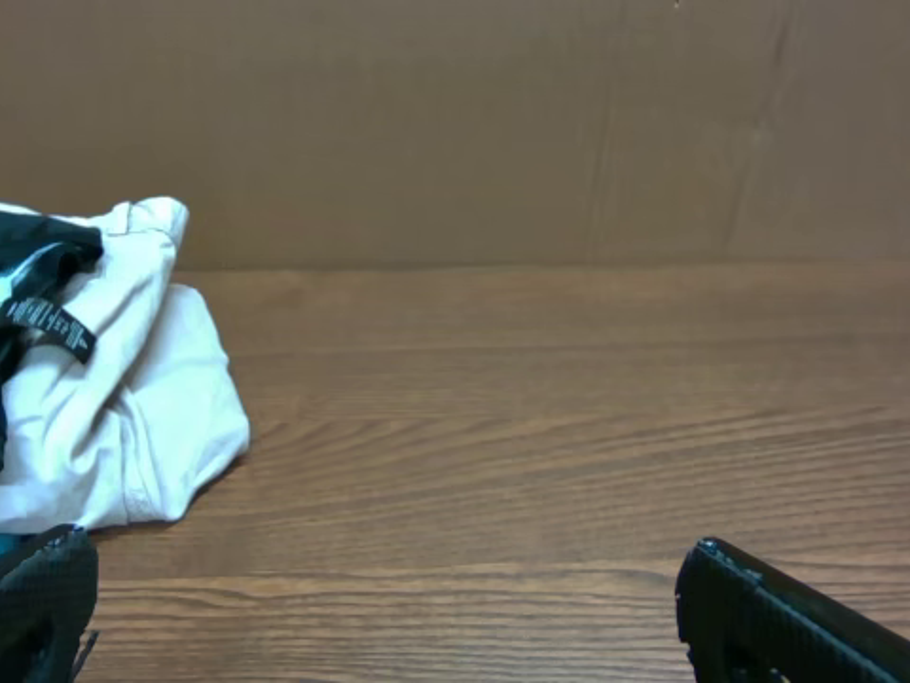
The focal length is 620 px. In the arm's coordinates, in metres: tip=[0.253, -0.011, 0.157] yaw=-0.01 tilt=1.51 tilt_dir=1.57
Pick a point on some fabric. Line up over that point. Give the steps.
Fabric: at (127, 424)
Going straight down, the gripper lands: below the image
Offset right in the image ~ -0.146 m
Offset up in the image ~ 0.206 m
Image right, in the arm's axes = (cos(yaw), sin(yaw)) = (cos(-0.01), sin(-0.01)) = (1.000, -0.010)
Image up, in the arm's axes = (-sin(yaw), cos(yaw)) = (0.010, 1.000)
Move = offset right * image right + offset up * image up = -0.146 * (1.000, -0.010) + 0.206 * (0.010, 1.000) = (-0.144, 0.207) m
Target = tip + move = (0.253, -0.011) + (-0.144, 0.207) = (0.109, 0.196) m
Distance to move = sqrt((-0.144)**2 + 0.207**2) = 0.252 m
Already lined up (within 0.02 m)? 0.252 >= 0.02, so no
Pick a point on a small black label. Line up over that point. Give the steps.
Small black label: at (38, 313)
Going straight down, the gripper lands: below the image
Offset right in the image ~ -0.182 m
Offset up in the image ~ 0.214 m
Image right, in the arm's axes = (cos(yaw), sin(yaw)) = (cos(-0.01), sin(-0.01)) = (1.000, -0.010)
Image up, in the arm's axes = (-sin(yaw), cos(yaw)) = (0.010, 1.000)
Move = offset right * image right + offset up * image up = -0.182 * (1.000, -0.010) + 0.214 * (0.010, 1.000) = (-0.180, 0.216) m
Target = tip + move = (0.253, -0.011) + (-0.180, 0.216) = (0.073, 0.205) m
Distance to move = sqrt((-0.180)**2 + 0.216**2) = 0.281 m
Already lined up (within 0.02 m)? 0.281 >= 0.02, so no
